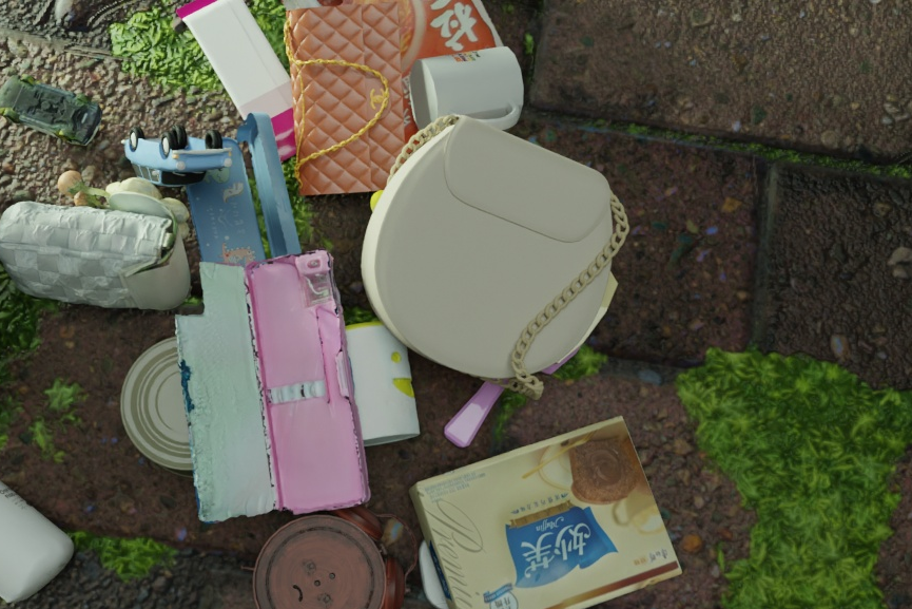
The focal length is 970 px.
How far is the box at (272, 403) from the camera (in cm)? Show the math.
Edge pixels: (264, 260), (295, 514)
Physical size: about 22.5 cm
Apparent size = sqrt((295 - 264)^2 + (514 - 260)^2) = 256 px
Depth = focal length * physical size / apparent size = 970 * 22.5 / 256 = 85.3 cm
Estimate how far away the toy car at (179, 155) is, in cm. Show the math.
Edge pixels: (123, 144), (235, 144)
Physical size: about 10.6 cm
Apparent size = 235 - 123 = 112 px
Depth = focal length * physical size / apparent size = 970 * 10.6 / 112 = 91.8 cm
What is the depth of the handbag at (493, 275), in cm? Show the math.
Edge pixels: (371, 200), (611, 300)
Physical size: about 22.9 cm
Apparent size = sqrt((611 - 371)^2 + (300 - 200)^2) = 260 px
Depth = focal length * physical size / apparent size = 970 * 22.9 / 260 = 85.4 cm
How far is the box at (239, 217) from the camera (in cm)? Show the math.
Edge pixels: (250, 114), (284, 255)
Physical size: about 14.2 cm
Apparent size = sqrt((284 - 250)^2 + (255 - 114)^2) = 145 px
Depth = focal length * physical size / apparent size = 970 * 14.2 / 145 = 95.0 cm
